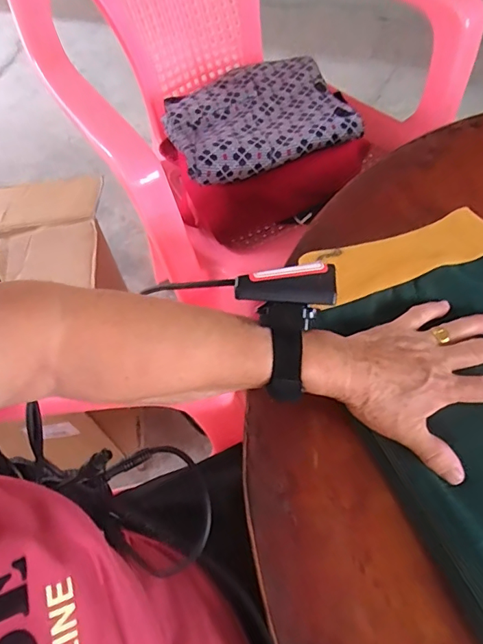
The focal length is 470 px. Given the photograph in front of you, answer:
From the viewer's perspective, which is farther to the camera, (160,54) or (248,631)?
(160,54)

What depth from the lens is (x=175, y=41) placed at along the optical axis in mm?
731

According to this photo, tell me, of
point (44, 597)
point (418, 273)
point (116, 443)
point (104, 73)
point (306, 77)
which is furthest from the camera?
point (104, 73)

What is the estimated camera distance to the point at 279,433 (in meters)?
0.373

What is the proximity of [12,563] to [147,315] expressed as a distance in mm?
154

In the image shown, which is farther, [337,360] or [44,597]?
[337,360]

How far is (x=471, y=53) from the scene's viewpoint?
2.063ft

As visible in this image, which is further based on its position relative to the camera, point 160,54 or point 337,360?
point 160,54

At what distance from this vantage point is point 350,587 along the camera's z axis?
0.321 metres

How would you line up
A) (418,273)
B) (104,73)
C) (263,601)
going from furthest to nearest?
(104,73) > (418,273) > (263,601)

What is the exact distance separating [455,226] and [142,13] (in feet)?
1.795

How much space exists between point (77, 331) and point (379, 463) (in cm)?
23.4

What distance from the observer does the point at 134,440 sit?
0.869m

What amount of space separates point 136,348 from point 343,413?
174 mm

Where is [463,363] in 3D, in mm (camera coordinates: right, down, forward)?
(173, 32, 372)

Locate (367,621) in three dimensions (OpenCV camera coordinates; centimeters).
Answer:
(8.2, 19.4, 31.0)

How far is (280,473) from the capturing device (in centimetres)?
35.9

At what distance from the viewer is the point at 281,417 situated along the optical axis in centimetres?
37.8

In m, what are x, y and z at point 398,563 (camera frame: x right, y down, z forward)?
(0.107, 0.165, 0.327)

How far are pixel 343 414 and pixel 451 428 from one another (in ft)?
0.261

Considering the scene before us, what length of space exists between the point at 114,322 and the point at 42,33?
0.471 metres

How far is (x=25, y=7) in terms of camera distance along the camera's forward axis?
54.6 cm

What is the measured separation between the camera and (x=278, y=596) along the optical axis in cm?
31.9
